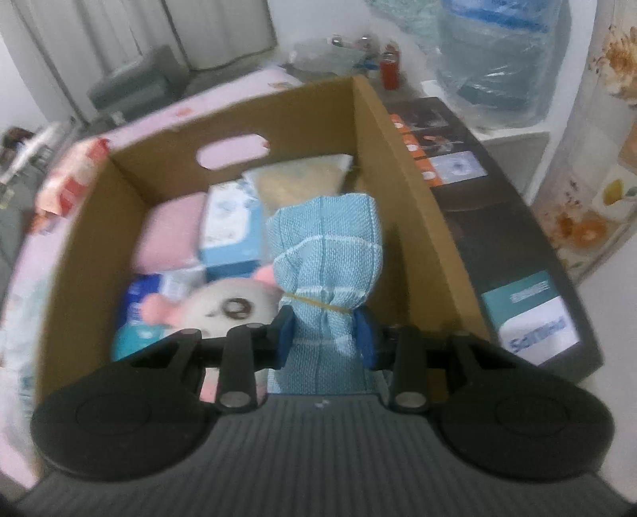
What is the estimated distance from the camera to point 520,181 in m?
0.569

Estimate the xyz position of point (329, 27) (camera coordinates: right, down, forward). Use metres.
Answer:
(0.020, -1.406, 1.508)

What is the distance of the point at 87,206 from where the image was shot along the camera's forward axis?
0.753ft

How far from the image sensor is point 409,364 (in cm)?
7.2

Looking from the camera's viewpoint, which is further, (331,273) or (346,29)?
(346,29)

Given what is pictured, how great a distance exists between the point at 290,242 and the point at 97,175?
0.872ft

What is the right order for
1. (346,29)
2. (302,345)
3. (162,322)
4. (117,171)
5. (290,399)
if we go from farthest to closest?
1. (346,29)
2. (117,171)
3. (162,322)
4. (302,345)
5. (290,399)

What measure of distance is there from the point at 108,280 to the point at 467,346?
0.312 metres

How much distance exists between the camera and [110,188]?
26.3 cm

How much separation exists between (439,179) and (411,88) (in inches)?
38.68

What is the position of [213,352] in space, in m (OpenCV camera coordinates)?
(-0.034, 0.032, 0.082)

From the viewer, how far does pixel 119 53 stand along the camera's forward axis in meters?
1.483

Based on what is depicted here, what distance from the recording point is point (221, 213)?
285mm

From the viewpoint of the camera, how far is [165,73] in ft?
4.998

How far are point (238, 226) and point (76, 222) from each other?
0.171m

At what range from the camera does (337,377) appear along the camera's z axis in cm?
11.8

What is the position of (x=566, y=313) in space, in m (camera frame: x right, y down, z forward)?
(0.263, 0.070, 0.243)

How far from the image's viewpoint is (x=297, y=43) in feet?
5.339

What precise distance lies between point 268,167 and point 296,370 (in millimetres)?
230

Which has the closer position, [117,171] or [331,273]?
[331,273]

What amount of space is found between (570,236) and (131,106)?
236.8 centimetres

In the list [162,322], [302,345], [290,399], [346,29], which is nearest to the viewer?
[290,399]

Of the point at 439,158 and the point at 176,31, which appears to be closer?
the point at 439,158
